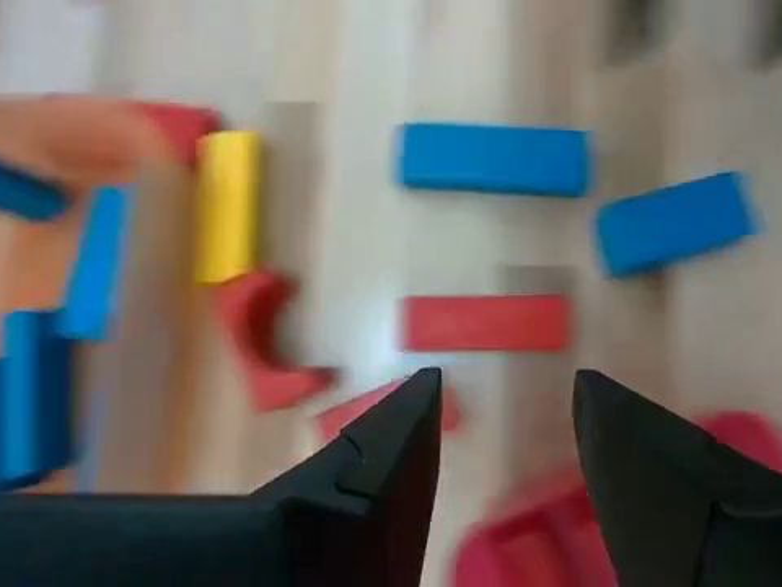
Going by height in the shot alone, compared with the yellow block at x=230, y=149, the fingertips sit lower.
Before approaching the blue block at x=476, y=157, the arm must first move 0.3 centimetres to the left and 3.3 centimetres up.
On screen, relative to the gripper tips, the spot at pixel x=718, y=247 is higher.
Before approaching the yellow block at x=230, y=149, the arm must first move 12.3 centimetres to the left and 3.6 centimetres up.
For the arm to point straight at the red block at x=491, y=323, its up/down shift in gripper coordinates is 3.6 centimetres down.
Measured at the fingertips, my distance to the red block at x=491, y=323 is 12.8 centimetres.
